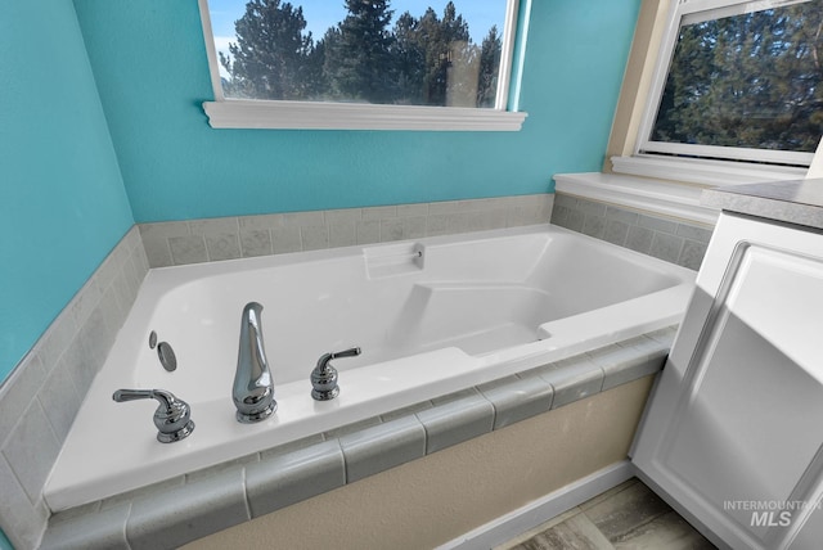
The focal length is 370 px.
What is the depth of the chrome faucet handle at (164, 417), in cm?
61.8
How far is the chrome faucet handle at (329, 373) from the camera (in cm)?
71.2
